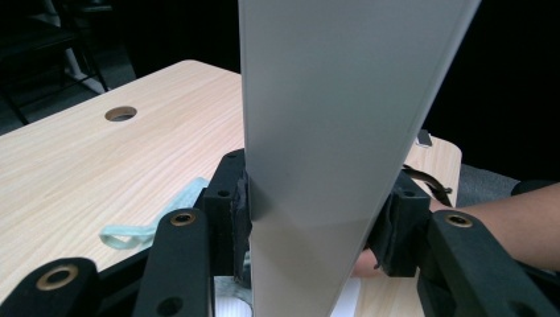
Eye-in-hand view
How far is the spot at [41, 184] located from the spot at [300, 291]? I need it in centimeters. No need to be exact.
38

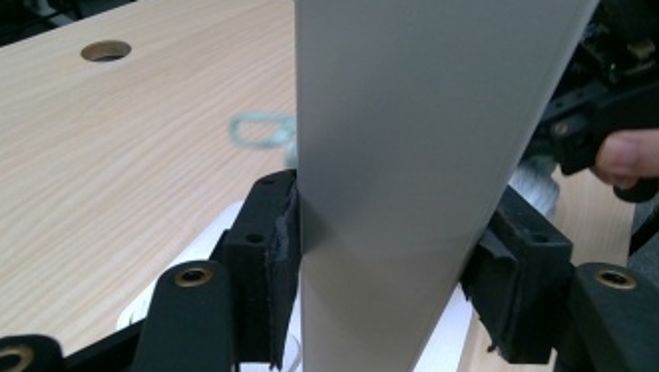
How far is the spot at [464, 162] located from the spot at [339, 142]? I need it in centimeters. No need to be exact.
2

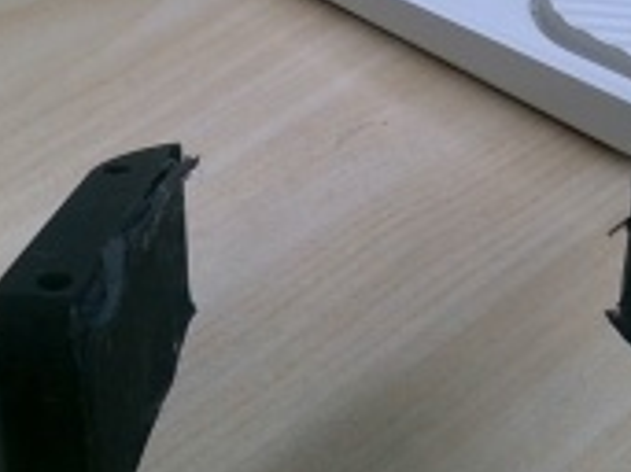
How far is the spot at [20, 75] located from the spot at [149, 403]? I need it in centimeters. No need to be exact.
10

